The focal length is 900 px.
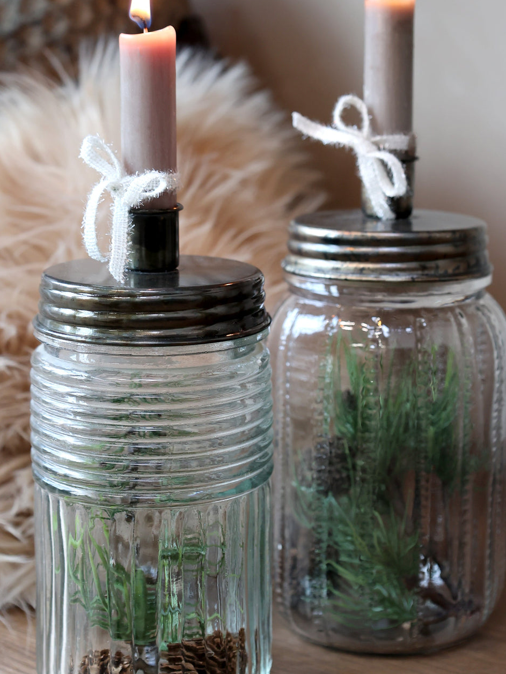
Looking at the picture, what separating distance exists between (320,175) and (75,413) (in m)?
0.44

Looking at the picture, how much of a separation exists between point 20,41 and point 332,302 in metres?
0.42

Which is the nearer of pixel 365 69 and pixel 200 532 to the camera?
pixel 200 532

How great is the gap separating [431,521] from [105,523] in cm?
20

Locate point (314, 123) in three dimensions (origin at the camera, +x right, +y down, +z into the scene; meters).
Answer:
(0.04, -0.13, 0.55)

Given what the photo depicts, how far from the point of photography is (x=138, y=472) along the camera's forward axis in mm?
439

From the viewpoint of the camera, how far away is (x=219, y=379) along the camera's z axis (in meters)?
0.45

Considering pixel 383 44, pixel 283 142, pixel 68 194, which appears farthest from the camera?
pixel 283 142

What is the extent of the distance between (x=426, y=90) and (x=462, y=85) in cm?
3

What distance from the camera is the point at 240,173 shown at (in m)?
0.73

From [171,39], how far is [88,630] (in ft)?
0.98

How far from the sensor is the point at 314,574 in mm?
550

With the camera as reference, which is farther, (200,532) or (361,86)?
(361,86)

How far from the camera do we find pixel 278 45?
867 mm

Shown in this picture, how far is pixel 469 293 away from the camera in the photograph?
0.54 metres

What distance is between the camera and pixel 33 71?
779mm

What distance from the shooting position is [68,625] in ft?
1.54

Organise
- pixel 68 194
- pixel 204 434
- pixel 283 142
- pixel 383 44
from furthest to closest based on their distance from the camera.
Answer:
pixel 283 142 → pixel 68 194 → pixel 383 44 → pixel 204 434

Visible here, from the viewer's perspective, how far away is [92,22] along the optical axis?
78cm

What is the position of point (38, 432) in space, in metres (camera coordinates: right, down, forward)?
(-0.11, 0.05, 0.47)

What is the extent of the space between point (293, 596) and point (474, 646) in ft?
0.37

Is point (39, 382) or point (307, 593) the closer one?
point (39, 382)

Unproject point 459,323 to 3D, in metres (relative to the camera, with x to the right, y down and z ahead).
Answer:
(0.12, -0.01, 0.54)
